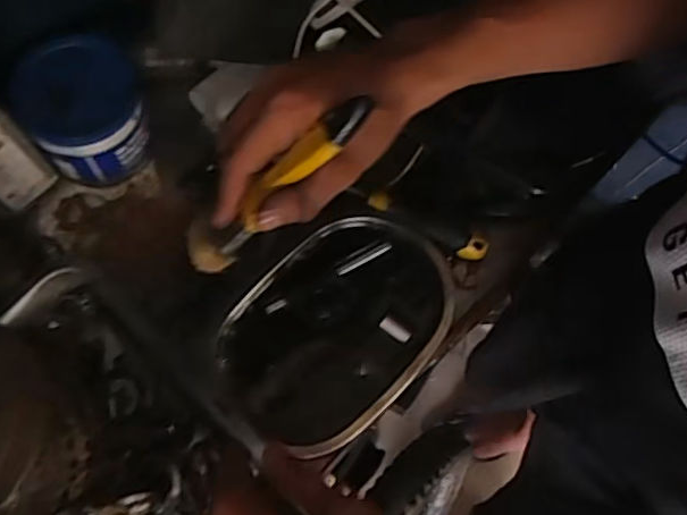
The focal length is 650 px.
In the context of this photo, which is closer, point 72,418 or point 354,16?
point 72,418

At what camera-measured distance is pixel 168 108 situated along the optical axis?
656 mm

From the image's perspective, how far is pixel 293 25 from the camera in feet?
1.96

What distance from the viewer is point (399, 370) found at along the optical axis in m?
0.54

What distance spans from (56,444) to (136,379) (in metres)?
0.07

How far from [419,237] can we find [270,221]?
212 millimetres

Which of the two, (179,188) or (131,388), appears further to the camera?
(179,188)

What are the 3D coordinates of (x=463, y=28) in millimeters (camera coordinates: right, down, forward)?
(74, -141, 395)

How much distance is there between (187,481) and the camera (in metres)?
0.50

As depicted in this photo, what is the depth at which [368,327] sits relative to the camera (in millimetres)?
554

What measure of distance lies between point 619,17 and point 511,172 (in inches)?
7.15

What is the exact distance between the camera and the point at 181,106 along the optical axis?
0.66m

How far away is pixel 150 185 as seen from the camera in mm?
620

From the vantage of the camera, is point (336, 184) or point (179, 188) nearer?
point (336, 184)

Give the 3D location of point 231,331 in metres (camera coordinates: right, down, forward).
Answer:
(-0.096, 0.064, 0.553)

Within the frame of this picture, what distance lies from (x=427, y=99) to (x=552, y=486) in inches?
16.95

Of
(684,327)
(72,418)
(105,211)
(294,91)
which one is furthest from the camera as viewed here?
(105,211)

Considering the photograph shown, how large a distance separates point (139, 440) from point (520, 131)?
41.9 centimetres

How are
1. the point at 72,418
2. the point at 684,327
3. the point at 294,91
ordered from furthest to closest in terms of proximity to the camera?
the point at 72,418 → the point at 294,91 → the point at 684,327

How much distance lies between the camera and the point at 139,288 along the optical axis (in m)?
0.55

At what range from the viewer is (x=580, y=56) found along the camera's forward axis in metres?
0.43

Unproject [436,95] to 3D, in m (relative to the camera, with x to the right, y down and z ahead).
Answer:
(0.059, -0.102, 0.406)

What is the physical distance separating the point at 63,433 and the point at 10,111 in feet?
0.85
